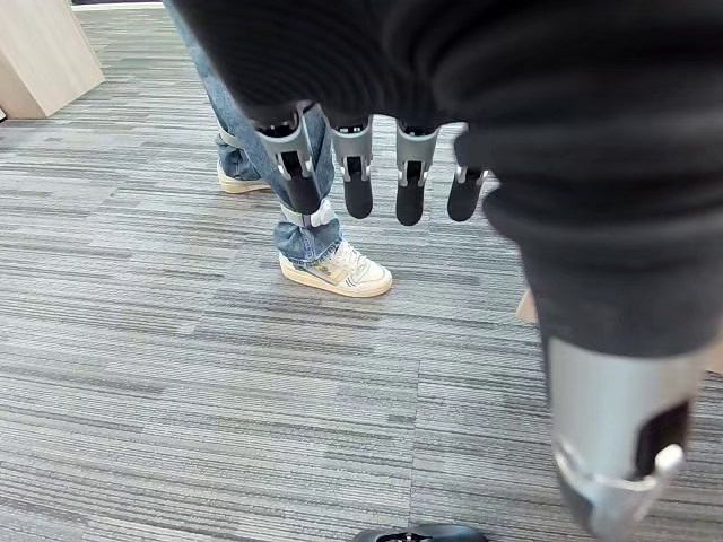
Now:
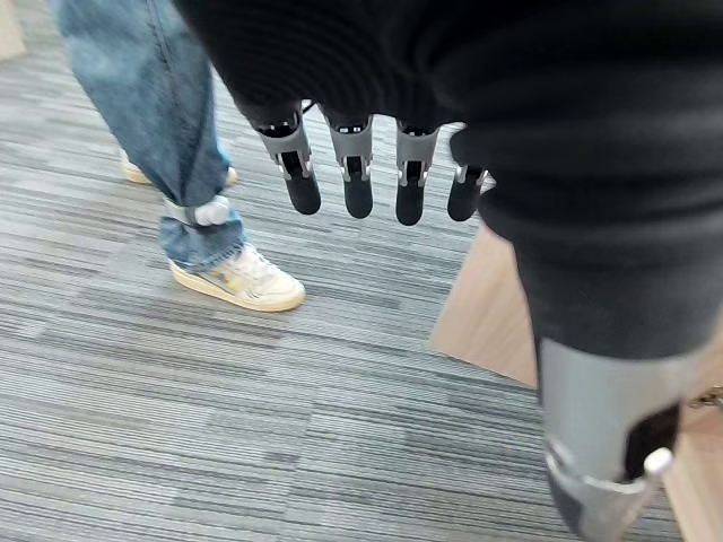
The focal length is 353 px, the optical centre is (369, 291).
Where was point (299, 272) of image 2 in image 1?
[383, 259]
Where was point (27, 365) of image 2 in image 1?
[191, 356]
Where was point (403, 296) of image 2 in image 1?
[482, 272]
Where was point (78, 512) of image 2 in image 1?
[257, 465]
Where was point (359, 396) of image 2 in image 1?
[457, 366]
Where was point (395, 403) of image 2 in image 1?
[490, 371]
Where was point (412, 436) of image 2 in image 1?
[511, 399]
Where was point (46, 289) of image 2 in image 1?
[188, 294]
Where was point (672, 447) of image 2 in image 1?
on the gripper
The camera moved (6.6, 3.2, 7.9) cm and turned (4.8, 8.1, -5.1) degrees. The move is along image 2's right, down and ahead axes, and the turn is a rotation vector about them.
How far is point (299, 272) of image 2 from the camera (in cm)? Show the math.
Match in image 1: (383, 259)
Lens distortion: small
Without the rotation = (383, 259) rotated by (-4.8, -8.1, 5.1) degrees = (335, 288)
Disparity in x = 335 - 299 = 36 px
Pixels from centre = 335 - 369 = -34 px
Depth = (focal length · move right - pixels from centre · move ahead) / disparity = (353 · 6.6 - (-34) · 7.9) / 36 = (2329.8 - (-268.6)) / 36 = 2598.4 / 36 = 72.2 cm
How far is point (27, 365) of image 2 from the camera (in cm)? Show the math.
Match in image 1: (191, 356)
Lens distortion: small
Without the rotation = (191, 356) rotated by (-4.8, -8.1, 5.1) degrees = (112, 374)
Disparity in x = 112 - 27 = 85 px
Pixels from centre = 112 - 369 = -257 px
Depth = (focal length · move right - pixels from centre · move ahead) / disparity = (353 · 6.6 - (-257) · 7.9) / 85 = (2329.8 - (-2030.3)) / 85 = 4360.1 / 85 = 51.3 cm
